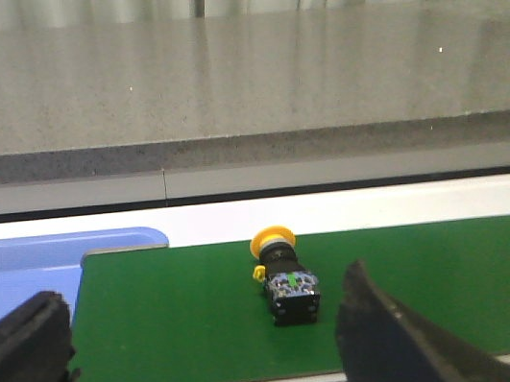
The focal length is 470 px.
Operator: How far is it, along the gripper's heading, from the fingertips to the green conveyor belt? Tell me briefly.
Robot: Looks like 21.3 cm.
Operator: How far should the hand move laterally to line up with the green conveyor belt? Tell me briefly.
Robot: 2.1 cm to the left.
